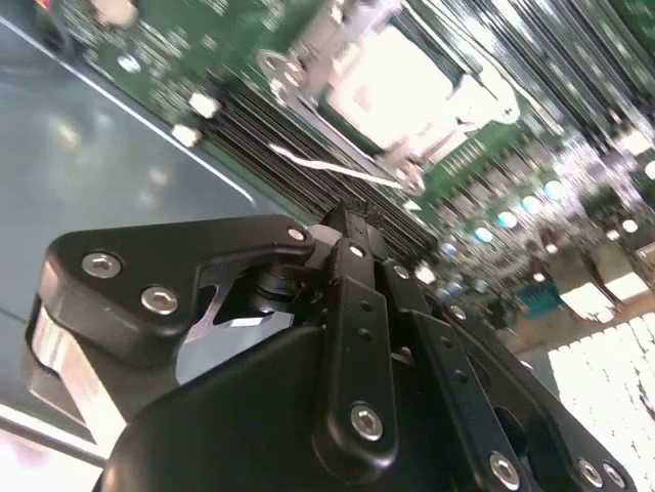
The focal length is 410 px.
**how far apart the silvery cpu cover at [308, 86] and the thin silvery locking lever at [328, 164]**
Straight line: 4.3 centimeters.

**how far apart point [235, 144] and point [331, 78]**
Straight line: 6.4 centimeters.

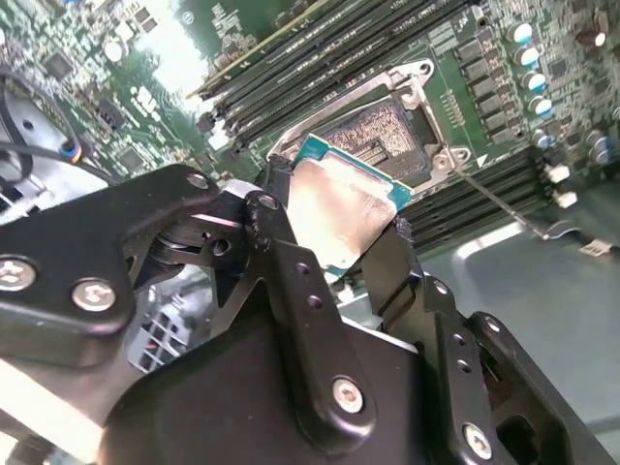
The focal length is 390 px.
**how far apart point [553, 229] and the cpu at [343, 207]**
Straight line: 16.2 centimeters.

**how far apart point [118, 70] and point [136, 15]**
Straight line: 3.0 centimeters.

